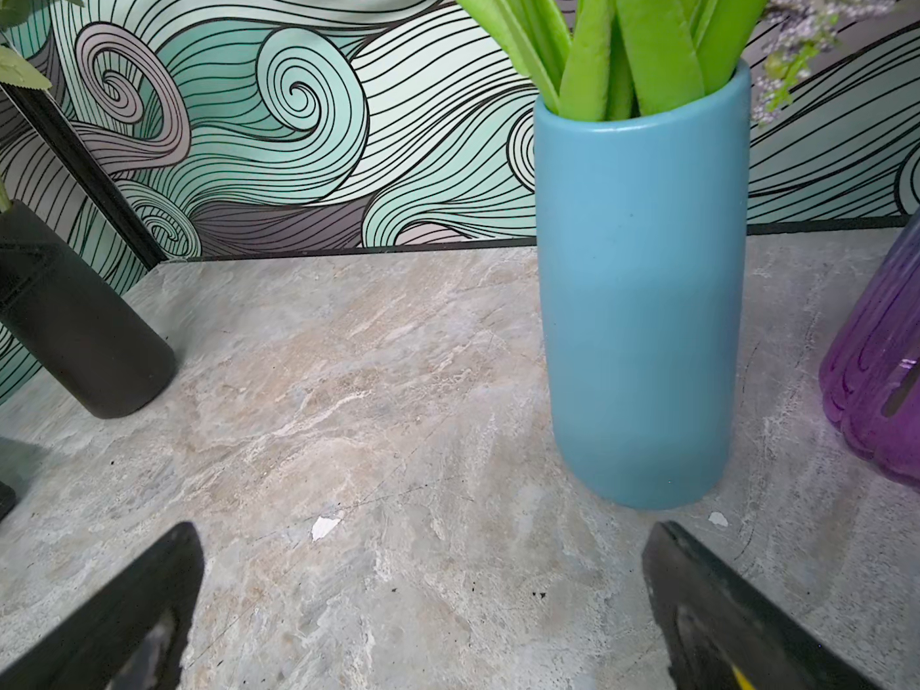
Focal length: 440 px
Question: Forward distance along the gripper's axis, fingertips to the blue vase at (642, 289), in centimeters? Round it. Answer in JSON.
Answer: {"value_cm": 10}

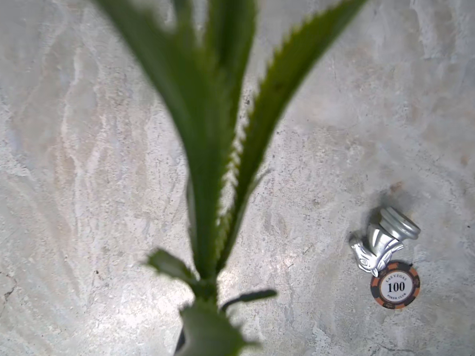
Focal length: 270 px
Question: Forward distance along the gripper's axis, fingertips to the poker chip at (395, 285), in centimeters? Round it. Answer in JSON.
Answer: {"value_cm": 11}

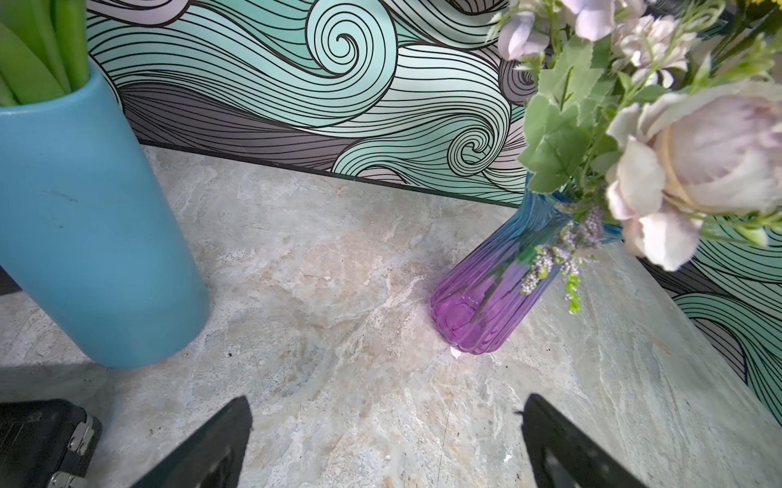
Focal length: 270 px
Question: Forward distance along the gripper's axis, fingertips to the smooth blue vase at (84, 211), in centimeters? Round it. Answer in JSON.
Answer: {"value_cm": 7}

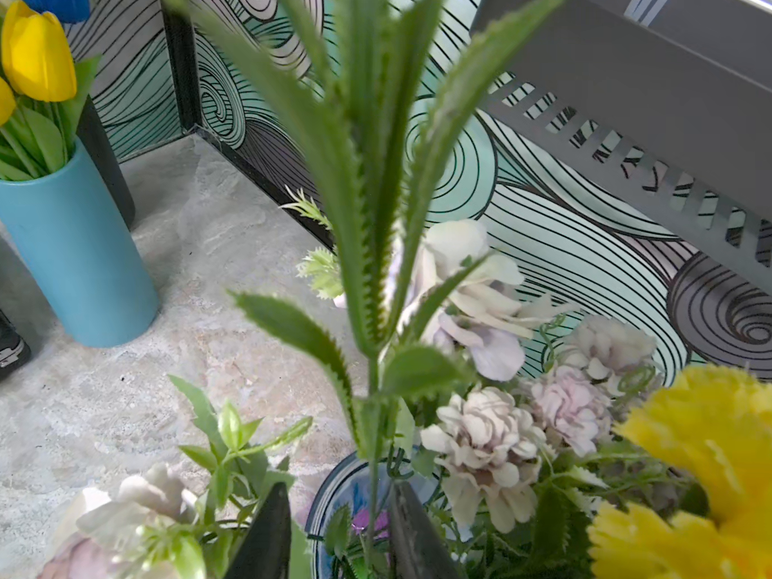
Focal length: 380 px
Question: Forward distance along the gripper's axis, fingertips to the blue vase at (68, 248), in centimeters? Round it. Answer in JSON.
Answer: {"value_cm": 24}

